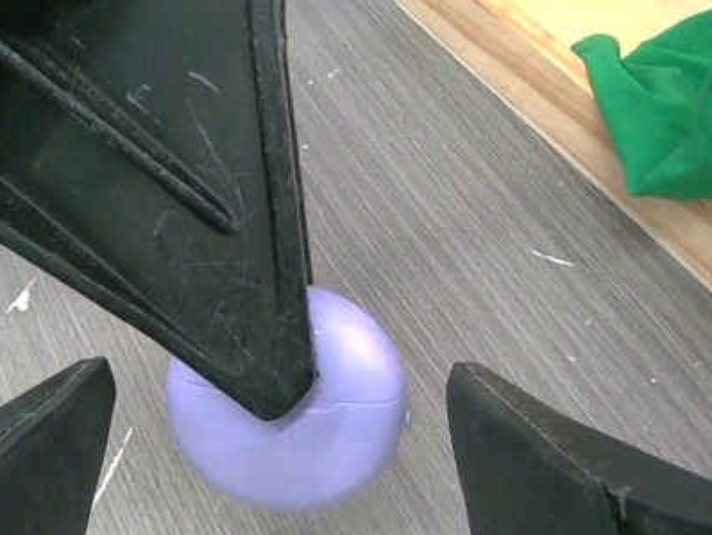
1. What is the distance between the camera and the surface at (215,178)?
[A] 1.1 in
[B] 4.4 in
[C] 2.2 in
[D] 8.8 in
[B] 4.4 in
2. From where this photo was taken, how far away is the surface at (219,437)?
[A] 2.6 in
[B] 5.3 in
[B] 5.3 in
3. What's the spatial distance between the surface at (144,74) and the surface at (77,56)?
0.4 in.
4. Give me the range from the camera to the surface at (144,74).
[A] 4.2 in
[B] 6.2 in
[A] 4.2 in
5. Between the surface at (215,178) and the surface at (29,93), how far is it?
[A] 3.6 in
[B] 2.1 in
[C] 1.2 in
[C] 1.2 in
